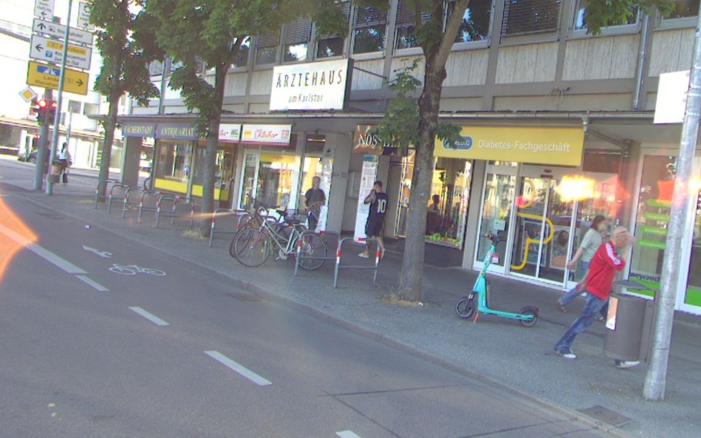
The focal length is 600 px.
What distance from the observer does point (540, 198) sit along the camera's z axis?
15.0 meters

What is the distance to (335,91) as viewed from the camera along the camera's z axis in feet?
49.3

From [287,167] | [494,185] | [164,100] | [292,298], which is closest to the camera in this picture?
[292,298]

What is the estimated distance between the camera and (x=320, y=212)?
1469 centimetres

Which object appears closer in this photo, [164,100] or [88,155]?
[164,100]

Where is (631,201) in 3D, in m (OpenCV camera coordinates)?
(5.23, -0.31, 10.61)

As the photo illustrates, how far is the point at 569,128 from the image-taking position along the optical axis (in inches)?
401

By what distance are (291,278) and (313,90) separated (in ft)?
22.7

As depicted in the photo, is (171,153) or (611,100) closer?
(611,100)

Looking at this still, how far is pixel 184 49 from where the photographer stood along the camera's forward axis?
13540 millimetres

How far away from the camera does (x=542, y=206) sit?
15.0 m

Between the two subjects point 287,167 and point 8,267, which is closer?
point 8,267

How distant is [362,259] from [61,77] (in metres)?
13.7

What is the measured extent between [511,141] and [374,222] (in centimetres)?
396

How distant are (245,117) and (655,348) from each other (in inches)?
565

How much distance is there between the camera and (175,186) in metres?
25.8

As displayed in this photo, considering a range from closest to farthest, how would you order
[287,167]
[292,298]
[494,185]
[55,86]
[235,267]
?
[292,298] → [235,267] → [494,185] → [287,167] → [55,86]

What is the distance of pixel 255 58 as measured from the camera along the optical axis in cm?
2155

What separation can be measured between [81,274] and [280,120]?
8.87 meters

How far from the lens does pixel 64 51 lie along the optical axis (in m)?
21.4

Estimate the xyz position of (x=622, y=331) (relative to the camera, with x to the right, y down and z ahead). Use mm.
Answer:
(2593, 1033, 5465)

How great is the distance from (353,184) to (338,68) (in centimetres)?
411

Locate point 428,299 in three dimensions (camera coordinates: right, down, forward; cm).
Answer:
(129, 126, 967)
